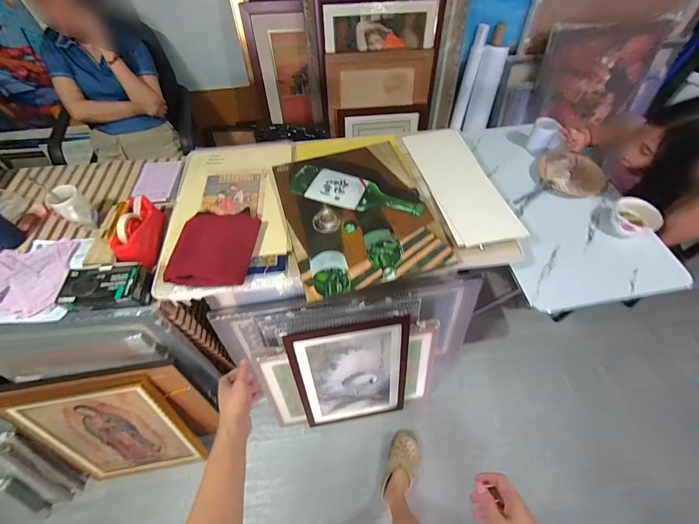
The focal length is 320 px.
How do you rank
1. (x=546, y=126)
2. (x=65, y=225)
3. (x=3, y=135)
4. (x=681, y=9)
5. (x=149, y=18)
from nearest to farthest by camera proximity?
(x=65, y=225)
(x=546, y=126)
(x=149, y=18)
(x=681, y=9)
(x=3, y=135)

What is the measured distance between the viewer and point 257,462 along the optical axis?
1.219 metres

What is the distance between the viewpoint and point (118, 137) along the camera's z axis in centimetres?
133.6

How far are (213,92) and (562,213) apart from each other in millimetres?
1712

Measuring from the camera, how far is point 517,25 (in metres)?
1.522

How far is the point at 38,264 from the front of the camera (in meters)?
0.866

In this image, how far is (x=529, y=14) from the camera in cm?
148.9

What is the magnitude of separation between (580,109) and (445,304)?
1419 millimetres

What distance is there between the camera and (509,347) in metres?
1.425

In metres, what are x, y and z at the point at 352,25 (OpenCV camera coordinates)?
(0.013, -1.045, 1.404)

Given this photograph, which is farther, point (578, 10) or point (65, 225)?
point (578, 10)

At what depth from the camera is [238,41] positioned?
4.970 ft

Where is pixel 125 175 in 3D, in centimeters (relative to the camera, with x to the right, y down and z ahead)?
(-78.1, -30.0, 111.0)

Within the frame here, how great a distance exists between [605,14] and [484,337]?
5.212 feet

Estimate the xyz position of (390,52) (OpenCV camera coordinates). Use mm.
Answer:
(193, -975, 1483)

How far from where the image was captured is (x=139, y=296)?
799mm

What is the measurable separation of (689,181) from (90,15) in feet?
6.509

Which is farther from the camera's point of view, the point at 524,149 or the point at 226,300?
the point at 524,149

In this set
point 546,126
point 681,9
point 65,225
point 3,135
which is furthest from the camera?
point 3,135

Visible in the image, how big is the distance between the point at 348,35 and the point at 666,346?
2057mm

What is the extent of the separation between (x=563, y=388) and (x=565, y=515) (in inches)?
18.33

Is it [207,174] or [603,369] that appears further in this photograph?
[603,369]

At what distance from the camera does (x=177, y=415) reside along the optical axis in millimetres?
1052
